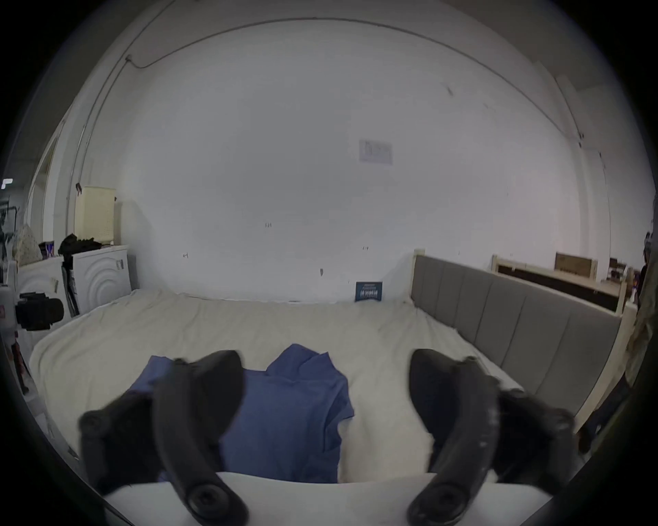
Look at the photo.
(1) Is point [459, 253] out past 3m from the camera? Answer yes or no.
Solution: no
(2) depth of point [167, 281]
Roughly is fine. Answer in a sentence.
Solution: It's 1.16m away.
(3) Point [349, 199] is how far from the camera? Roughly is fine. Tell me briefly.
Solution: Close to 1.16m.
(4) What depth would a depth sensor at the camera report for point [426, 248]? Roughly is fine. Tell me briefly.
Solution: Maybe 1.24m.
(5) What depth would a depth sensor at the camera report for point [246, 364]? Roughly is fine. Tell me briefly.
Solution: Depth: 0.52m.
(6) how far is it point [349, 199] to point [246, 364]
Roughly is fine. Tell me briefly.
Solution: Roughly 1.03m.
